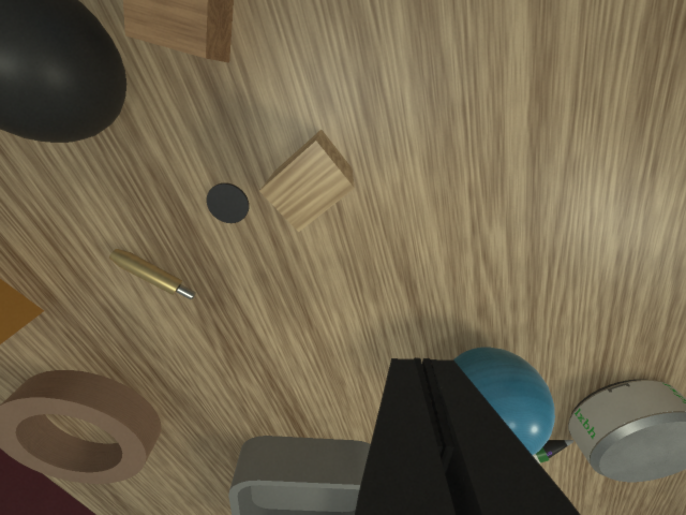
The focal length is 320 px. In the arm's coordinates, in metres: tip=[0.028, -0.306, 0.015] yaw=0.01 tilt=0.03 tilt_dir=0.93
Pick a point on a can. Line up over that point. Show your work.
Can: pixel (632, 430)
Spot straight below the gripper: (382, 235)
Error right in the picture ≈ 0.181 m
Error up in the picture ≈ -0.131 m
Picture right, in the arm's axes = (cos(yaw), sin(yaw)) = (cos(0.01), sin(0.01)) = (1.000, 0.010)
Picture up, in the arm's axes = (-sin(yaw), cos(yaw)) = (-0.010, 1.000)
Move = error right × picture right + error up × picture up = 0.181 × (1.000, 0.010) + (-0.131) × (-0.010, 1.000) = (0.182, -0.129) m
Goal = tip + move = (0.028, -0.306) + (0.182, -0.129) = (0.210, -0.435) m
Distance to move = √(0.182² + (-0.129)²) = 0.223 m
Already lined up (within 0.02 m)? 0.223 ≥ 0.02, so no
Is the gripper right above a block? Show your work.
Block: pixel (309, 181)
Spot straight below the gripper: (382, 235)
Error right in the picture ≈ -0.038 m
Error up in the picture ≈ 0.041 m
Picture right, in the arm's axes = (cos(yaw), sin(yaw)) = (cos(0.01), sin(0.01)) = (1.000, 0.010)
Picture up, in the arm's axes = (-sin(yaw), cos(yaw)) = (-0.010, 1.000)
Move = error right × picture right + error up × picture up = -0.038 × (1.000, 0.010) + 0.041 × (-0.010, 1.000) = (-0.038, 0.041) m
Goal = tip + move = (0.028, -0.306) + (-0.038, 0.041) = (-0.010, -0.265) m
Distance to move = √((-0.038)² + 0.041²) = 0.056 m
Lined up (within 0.02 m)? 0.056 ≥ 0.02, so no
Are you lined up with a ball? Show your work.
Ball: pixel (512, 393)
Spot straight below the gripper: (382, 235)
Error right in the picture ≈ 0.073 m
Error up in the picture ≈ -0.073 m
Picture right, in the arm's axes = (cos(yaw), sin(yaw)) = (cos(0.01), sin(0.01)) = (1.000, 0.010)
Picture up, in the arm's axes = (-sin(yaw), cos(yaw)) = (-0.010, 1.000)
Move = error right × picture right + error up × picture up = 0.073 × (1.000, 0.010) + (-0.073) × (-0.010, 1.000) = (0.074, -0.072) m
Goal = tip + move = (0.028, -0.306) + (0.074, -0.072) = (0.102, -0.378) m
Distance to move = √(0.074² + (-0.072)²) = 0.103 m
Lined up (within 0.02 m)? 0.103 ≥ 0.02, so no
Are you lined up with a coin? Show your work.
Coin: pixel (227, 203)
Spot straight below the gripper: (382, 235)
Error right in the picture ≈ -0.087 m
Error up in the picture ≈ 0.019 m
Picture right, in the arm's axes = (cos(yaw), sin(yaw)) = (cos(0.01), sin(0.01)) = (1.000, 0.010)
Picture up, in the arm's axes = (-sin(yaw), cos(yaw)) = (-0.010, 1.000)
Move = error right × picture right + error up × picture up = -0.087 × (1.000, 0.010) + 0.019 × (-0.010, 1.000) = (-0.087, 0.018) m
Goal = tip + move = (0.028, -0.306) + (-0.087, 0.018) = (-0.059, -0.288) m
Distance to move = √((-0.087)² + 0.018²) = 0.089 m
Lined up (within 0.02 m)? 0.089 ≥ 0.02, so no
